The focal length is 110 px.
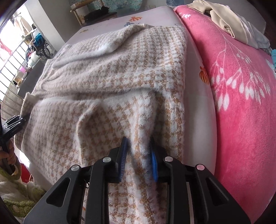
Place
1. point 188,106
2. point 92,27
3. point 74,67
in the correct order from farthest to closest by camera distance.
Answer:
point 92,27, point 74,67, point 188,106

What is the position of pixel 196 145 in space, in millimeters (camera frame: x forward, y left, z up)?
(108, -70, -37)

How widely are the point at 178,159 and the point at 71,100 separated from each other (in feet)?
0.545

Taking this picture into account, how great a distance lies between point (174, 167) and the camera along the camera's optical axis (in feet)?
0.221

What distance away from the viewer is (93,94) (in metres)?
0.151

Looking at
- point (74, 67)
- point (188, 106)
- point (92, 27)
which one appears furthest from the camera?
point (92, 27)

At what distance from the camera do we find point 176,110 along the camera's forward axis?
110 millimetres

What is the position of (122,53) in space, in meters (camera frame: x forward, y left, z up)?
(0.159, 0.026, 0.103)

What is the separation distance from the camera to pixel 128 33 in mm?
174

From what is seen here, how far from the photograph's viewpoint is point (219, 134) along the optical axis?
0.365 ft

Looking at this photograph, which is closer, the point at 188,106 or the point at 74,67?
the point at 188,106

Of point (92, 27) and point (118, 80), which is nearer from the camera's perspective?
point (118, 80)

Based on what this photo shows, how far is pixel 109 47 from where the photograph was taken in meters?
0.157

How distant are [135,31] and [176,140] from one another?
22.5cm

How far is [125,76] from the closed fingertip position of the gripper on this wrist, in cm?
8.6

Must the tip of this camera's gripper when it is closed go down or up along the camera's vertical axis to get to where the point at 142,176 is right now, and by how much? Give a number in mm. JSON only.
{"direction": "down", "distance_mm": 26}

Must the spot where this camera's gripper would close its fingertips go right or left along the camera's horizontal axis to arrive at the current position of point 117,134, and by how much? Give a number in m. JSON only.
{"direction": "left", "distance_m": 0.025}

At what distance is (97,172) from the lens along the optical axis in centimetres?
6.2

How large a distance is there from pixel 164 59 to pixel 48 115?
0.713 ft

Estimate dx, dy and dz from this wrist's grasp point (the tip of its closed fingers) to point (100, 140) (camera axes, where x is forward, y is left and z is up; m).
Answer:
(0.000, 0.048, 0.004)

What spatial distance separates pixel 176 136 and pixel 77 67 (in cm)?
21.1

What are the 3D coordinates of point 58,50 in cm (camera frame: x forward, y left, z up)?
(112.5, 126.9, 103.5)

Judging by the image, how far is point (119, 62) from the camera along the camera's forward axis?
142mm

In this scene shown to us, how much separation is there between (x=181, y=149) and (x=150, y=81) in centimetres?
8.1

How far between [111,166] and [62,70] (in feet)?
0.766

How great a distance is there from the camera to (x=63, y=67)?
0.189 m

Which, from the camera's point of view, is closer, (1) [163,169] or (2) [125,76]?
(1) [163,169]
